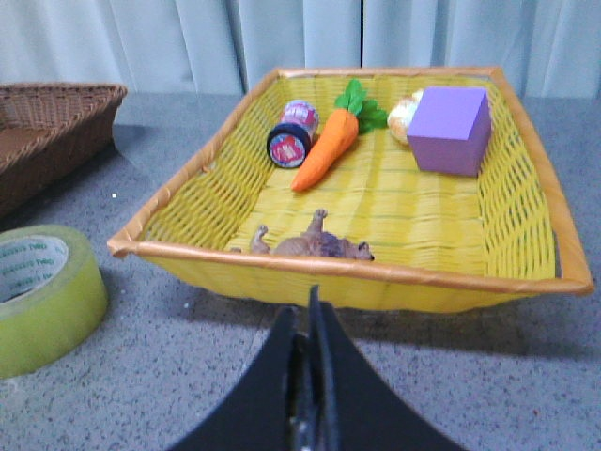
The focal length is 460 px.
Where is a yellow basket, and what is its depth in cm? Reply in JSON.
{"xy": [460, 243], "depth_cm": 38.4}
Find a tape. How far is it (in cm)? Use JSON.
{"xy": [53, 291], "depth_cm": 30.7}
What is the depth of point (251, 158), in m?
0.494
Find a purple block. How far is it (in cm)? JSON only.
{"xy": [449, 127], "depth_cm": 43.6}
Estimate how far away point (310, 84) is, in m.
0.590
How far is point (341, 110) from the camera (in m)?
0.536
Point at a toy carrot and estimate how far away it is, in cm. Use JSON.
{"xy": [358, 115], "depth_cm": 56.2}
